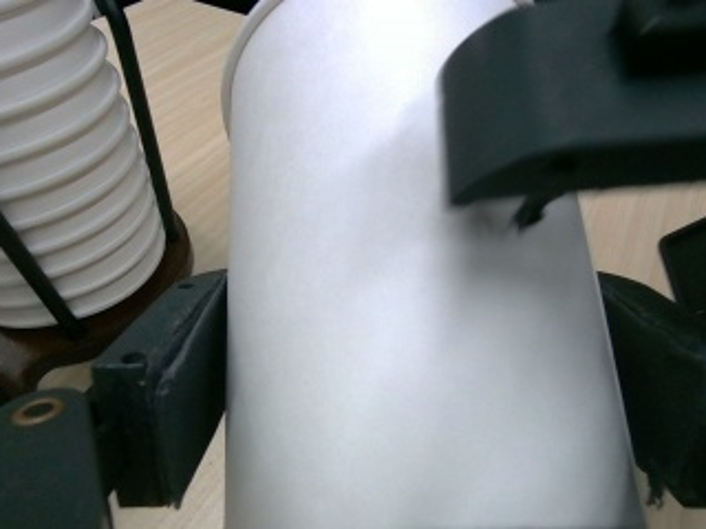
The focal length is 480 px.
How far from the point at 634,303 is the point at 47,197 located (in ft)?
0.57

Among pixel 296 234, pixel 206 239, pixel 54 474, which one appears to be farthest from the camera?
pixel 206 239

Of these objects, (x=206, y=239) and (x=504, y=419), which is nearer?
(x=504, y=419)

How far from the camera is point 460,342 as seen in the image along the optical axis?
0.06m

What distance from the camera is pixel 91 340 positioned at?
0.20 m

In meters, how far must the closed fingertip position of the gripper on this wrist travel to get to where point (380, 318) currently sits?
0.05

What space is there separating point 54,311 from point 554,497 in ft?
0.63

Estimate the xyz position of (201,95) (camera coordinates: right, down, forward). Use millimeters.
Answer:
(-114, -128, 364)

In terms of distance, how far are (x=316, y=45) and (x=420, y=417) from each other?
59 mm

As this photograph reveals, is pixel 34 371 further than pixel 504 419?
Yes

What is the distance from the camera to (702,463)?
2.45 inches

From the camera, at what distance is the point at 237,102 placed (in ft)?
0.30

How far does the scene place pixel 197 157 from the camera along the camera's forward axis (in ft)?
1.02

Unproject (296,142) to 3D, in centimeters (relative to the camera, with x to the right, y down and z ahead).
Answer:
(-0.9, -1.9, 7.6)

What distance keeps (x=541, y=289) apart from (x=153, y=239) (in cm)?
19.1

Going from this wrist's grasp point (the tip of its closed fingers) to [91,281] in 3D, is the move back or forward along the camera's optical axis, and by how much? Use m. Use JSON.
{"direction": "forward", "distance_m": 0.081}

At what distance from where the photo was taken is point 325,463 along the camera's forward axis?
6.5 cm

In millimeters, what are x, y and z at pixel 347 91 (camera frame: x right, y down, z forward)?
(-1, -26, 73)

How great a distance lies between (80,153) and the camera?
0.541ft

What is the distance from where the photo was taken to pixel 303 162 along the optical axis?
7.5 centimetres

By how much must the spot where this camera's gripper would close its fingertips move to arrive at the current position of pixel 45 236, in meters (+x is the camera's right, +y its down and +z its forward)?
(-0.121, -0.017, 0.058)

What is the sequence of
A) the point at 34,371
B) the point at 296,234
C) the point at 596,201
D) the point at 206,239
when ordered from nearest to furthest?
the point at 296,234
the point at 34,371
the point at 206,239
the point at 596,201

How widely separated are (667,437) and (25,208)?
0.608 feet

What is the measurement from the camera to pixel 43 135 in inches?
6.03

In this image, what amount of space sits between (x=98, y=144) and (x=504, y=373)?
16.4 centimetres

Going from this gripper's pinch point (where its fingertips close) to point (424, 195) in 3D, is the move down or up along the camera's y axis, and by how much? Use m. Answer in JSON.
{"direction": "up", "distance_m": 0.017}
